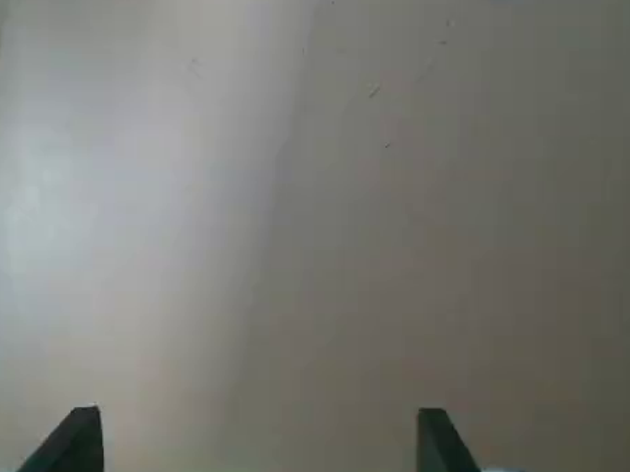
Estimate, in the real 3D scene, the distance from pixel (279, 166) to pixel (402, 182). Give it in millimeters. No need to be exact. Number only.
133
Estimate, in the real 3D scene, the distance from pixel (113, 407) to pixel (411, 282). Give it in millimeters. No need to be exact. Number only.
386
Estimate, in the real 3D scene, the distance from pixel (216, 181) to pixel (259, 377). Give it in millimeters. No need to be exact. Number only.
234
